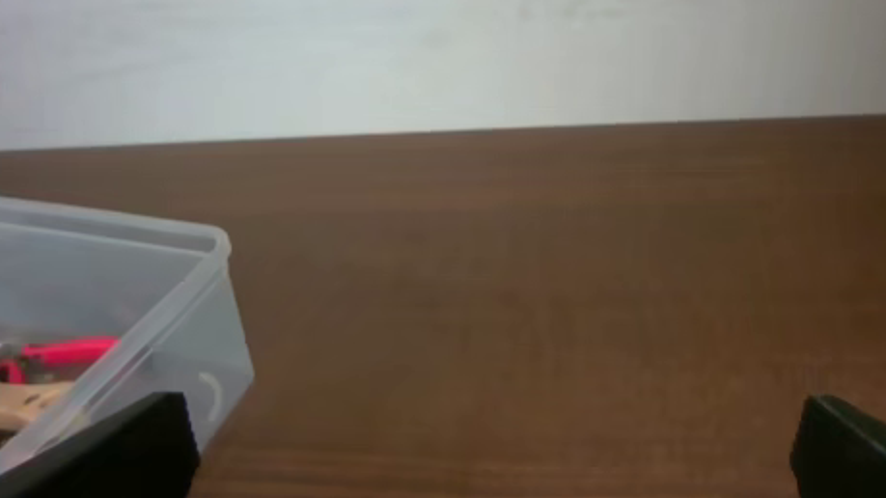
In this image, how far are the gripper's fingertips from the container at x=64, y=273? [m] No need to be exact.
Approximately 0.40 metres.
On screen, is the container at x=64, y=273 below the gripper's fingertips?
No.
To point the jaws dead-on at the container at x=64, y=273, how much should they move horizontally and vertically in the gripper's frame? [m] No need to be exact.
Left by 0.27 metres, then down by 0.14 metres.
